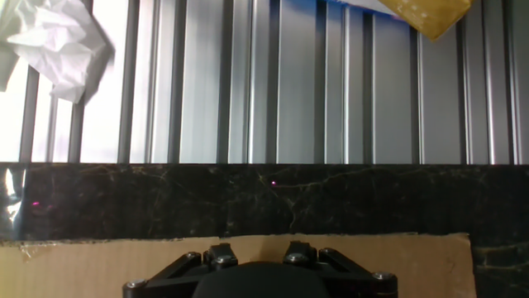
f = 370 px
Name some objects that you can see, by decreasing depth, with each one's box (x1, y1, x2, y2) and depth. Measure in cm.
1. crumpled white paper: [0, 0, 107, 103], 29.6 cm
2. brown cardboard sheet: [0, 234, 476, 298], 29.1 cm
3. clear plastic wrapper: [19, 243, 60, 262], 28.8 cm

